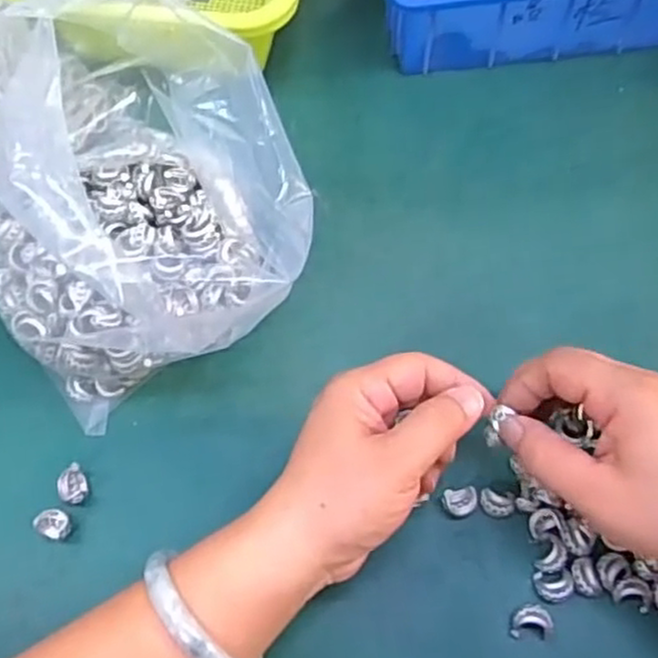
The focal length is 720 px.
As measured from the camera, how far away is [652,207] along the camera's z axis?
1.450 ft

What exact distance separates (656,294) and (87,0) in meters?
0.345

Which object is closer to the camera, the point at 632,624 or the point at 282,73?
the point at 632,624

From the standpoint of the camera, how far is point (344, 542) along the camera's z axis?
0.975ft

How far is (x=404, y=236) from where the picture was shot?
44.5cm

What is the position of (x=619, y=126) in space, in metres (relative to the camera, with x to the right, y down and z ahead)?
(0.197, -0.139, 0.475)

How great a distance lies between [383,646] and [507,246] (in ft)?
0.772

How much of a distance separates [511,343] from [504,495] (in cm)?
9.0

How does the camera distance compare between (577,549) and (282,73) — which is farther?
(282,73)

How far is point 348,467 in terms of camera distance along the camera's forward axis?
0.298 meters

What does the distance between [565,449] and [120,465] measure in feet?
0.744

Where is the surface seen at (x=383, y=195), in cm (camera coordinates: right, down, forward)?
(3.6, -8.8, 45.9)

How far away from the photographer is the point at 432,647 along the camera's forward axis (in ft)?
1.168

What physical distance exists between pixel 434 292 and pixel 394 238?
0.044 meters

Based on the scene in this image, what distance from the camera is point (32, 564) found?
14.39 inches

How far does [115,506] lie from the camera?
0.380 m

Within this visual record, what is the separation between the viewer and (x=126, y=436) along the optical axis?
395mm

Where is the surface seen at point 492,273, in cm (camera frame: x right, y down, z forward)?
(10.0, -3.5, 43.2)

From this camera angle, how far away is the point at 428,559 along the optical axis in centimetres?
36.8

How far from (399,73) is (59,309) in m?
0.282
